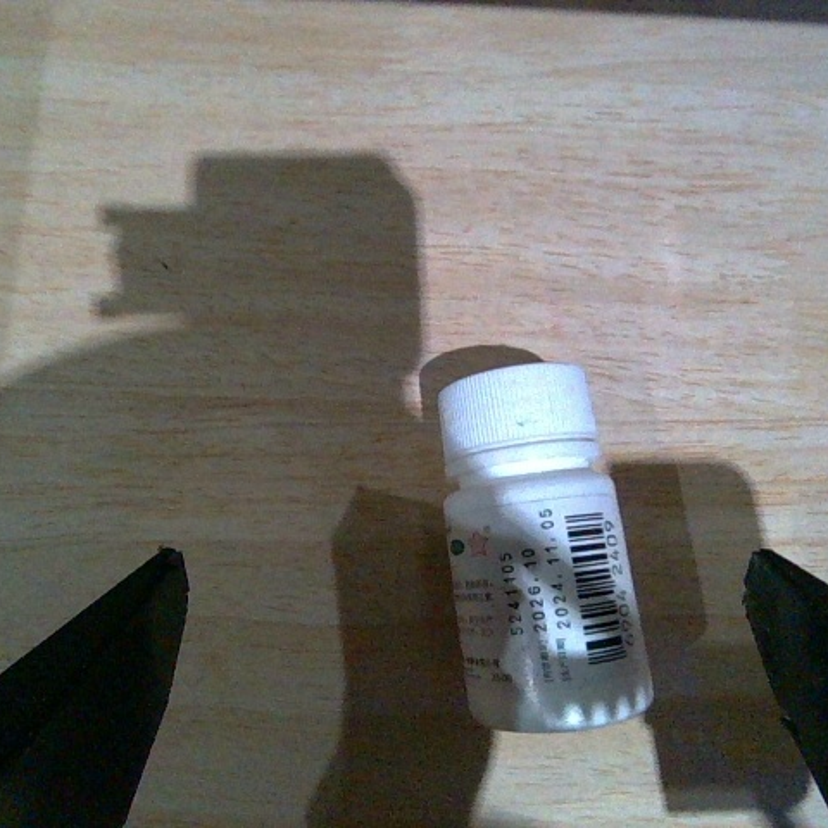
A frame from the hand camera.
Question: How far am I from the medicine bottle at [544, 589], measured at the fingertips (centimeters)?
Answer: 1.4

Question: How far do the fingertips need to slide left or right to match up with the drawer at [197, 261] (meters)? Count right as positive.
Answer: -0.051

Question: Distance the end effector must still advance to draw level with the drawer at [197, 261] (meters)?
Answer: 0.064

